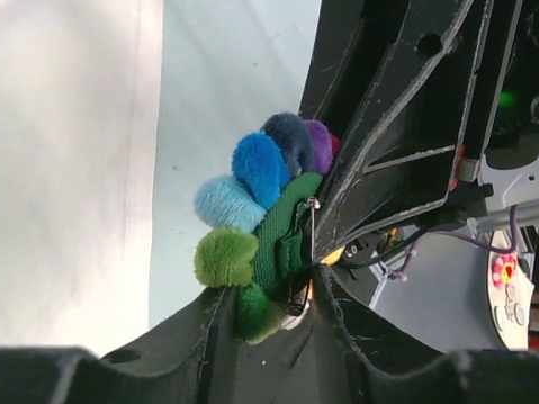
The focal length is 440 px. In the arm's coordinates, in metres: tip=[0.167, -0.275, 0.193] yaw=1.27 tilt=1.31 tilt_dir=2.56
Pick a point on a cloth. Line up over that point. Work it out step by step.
Cloth: pixel (42, 36)
Spot straight below the gripper: (64, 312)
Error right in the picture ≈ -0.042 m
Error up in the picture ≈ 0.180 m
Picture right, in the arm's axes = (cos(yaw), sin(yaw)) = (cos(1.27), sin(1.27)) = (0.296, 0.955)
Picture up, in the arm's axes = (-sin(yaw), cos(yaw)) = (-0.955, 0.296)
Move = error right × picture right + error up × picture up = -0.042 × (0.296, 0.955) + 0.180 × (-0.955, 0.296) = (-0.184, 0.013) m
Goal = tip + move = (0.167, -0.275) + (-0.184, 0.013) = (-0.017, -0.262) m
Length of the move = √((-0.184)² + 0.013²) = 0.184 m
Already lined up (within 0.02 m)? 0.184 ≥ 0.02, so no
